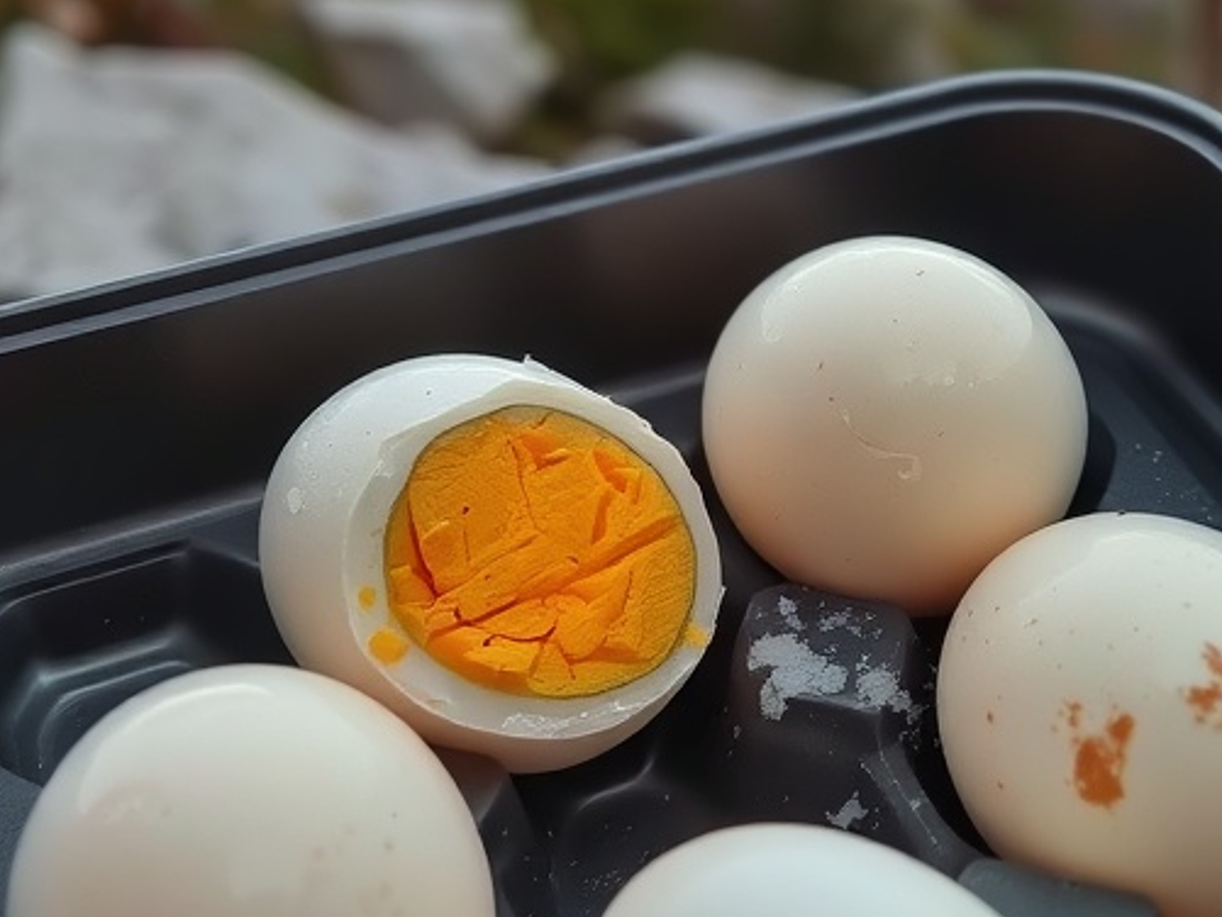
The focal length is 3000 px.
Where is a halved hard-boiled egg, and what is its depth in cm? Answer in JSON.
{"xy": [491, 554], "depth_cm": 29.9}
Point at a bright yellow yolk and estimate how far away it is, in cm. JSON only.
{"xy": [540, 557], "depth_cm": 29.9}
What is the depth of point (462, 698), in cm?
29.5
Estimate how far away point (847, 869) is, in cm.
27.0
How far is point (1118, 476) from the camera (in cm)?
32.0
